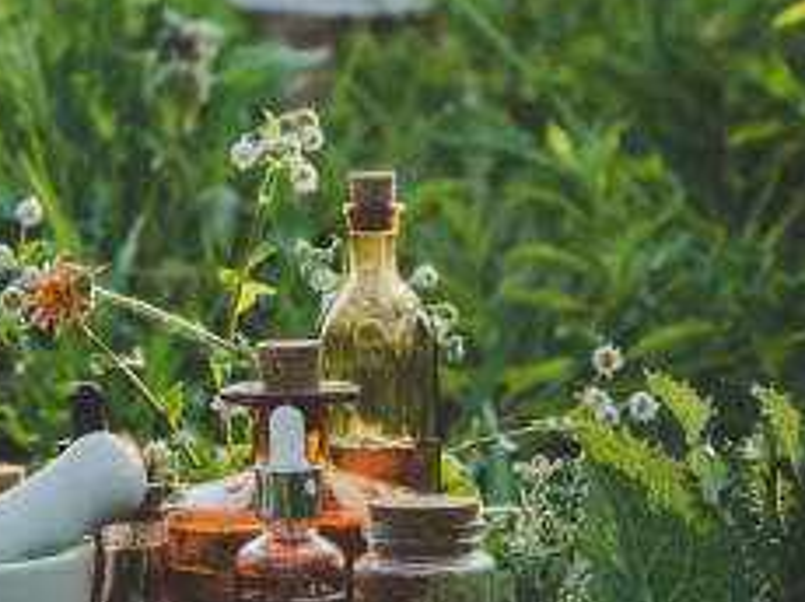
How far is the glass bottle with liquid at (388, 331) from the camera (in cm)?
231.8
